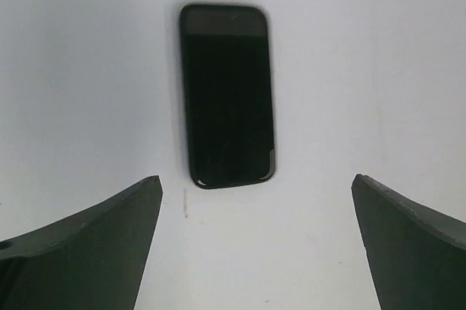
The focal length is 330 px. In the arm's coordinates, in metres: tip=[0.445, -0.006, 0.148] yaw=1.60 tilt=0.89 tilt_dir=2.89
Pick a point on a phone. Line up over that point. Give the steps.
Phone: at (224, 38)
Going straight down, the gripper lands at: (207, 156)
Gap right in the picture ≈ 0.014 m
Gap up in the picture ≈ 0.097 m
Picture right, in the arm's axes = (cos(yaw), sin(yaw)) = (cos(1.60), sin(1.60)) = (-0.029, 1.000)
Picture up, in the arm's axes = (-sin(yaw), cos(yaw)) = (-1.000, -0.029)
Move = gap right × picture right + gap up × picture up = 0.014 × (-0.029, 1.000) + 0.097 × (-1.000, -0.029) = (-0.097, 0.011) m
New position = tip + move = (0.445, -0.006) + (-0.097, 0.011) = (0.348, 0.005) m
Distance to move = √((-0.097)² + 0.011²) = 0.098 m
Lined up to begin with (within 0.02 m)? 0.098 ≥ 0.02, so no
